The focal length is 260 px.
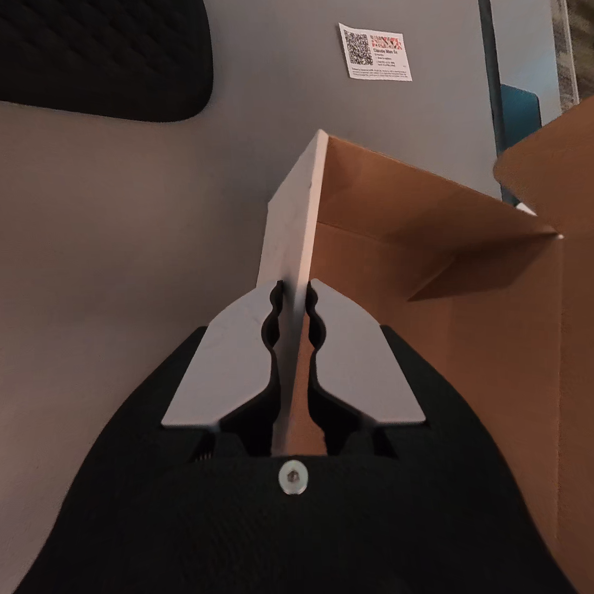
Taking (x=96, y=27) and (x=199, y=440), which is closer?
(x=199, y=440)

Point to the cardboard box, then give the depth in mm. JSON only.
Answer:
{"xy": [488, 350], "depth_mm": 270}

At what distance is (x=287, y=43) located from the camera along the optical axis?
24.1cm

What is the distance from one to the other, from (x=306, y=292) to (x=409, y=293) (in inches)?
7.31

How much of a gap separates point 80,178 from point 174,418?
0.199m

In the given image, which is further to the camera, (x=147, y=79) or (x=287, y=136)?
(x=287, y=136)

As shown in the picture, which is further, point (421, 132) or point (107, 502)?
point (421, 132)

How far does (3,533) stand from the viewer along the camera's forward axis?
15.5cm

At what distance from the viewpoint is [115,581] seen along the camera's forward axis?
3.8cm

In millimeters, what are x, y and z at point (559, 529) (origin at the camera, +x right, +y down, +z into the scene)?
(221, 195, 211)

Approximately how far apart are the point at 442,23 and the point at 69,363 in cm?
52.9

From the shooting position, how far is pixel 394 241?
264mm

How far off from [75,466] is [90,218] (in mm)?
168

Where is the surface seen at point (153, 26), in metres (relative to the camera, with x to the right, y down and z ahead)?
(-0.100, -0.190, 0.182)

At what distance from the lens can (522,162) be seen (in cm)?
18.5

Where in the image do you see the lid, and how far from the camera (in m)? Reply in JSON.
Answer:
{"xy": [559, 166], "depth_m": 0.180}

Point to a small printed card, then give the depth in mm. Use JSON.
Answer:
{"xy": [375, 51], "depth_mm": 278}

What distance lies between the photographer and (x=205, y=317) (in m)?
0.204

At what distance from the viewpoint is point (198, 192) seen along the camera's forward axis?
8.11 inches

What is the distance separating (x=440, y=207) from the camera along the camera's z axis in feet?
0.707
